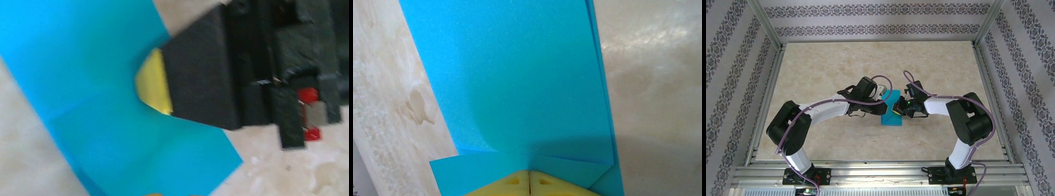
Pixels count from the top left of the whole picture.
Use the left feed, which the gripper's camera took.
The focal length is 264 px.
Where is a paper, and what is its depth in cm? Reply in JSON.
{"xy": [78, 63], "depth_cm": 15.1}
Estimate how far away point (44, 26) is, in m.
0.14
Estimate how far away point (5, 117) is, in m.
0.13
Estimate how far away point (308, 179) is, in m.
0.25
